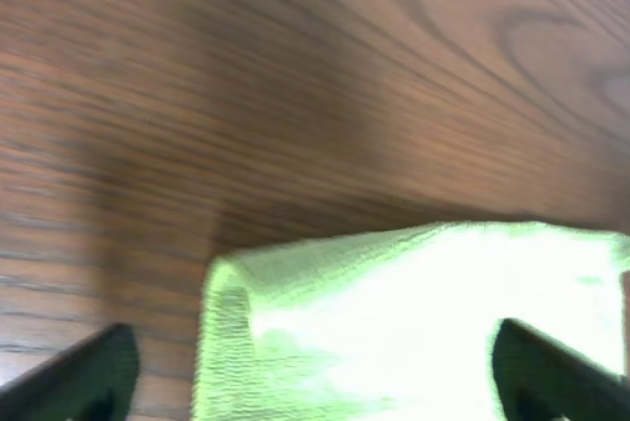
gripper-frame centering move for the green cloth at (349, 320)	21mm right, then 69mm down
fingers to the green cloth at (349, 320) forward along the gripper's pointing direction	81mm
